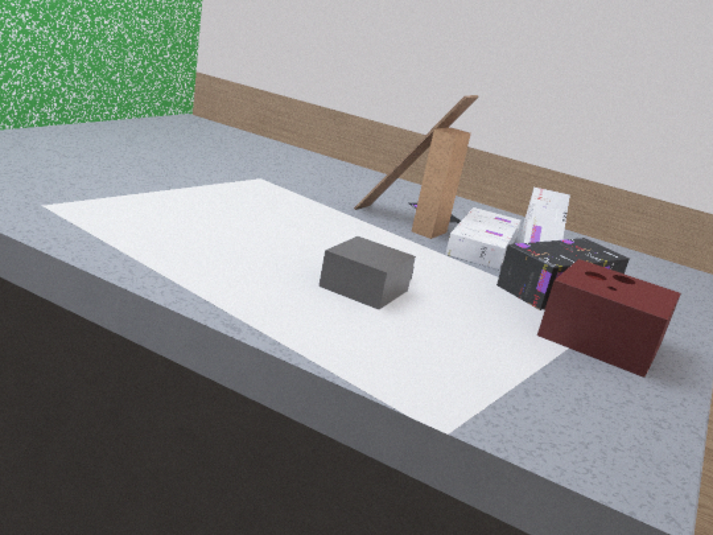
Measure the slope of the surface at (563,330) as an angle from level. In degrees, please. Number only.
90
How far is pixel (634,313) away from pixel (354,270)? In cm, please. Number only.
27
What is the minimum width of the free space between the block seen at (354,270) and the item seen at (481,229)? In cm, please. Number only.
15
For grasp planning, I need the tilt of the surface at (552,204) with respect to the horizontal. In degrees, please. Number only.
42
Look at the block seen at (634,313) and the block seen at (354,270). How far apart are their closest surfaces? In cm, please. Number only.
15
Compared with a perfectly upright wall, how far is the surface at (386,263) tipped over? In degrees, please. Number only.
89
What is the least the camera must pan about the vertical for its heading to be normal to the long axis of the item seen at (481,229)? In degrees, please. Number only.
70
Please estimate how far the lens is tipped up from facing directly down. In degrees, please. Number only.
69
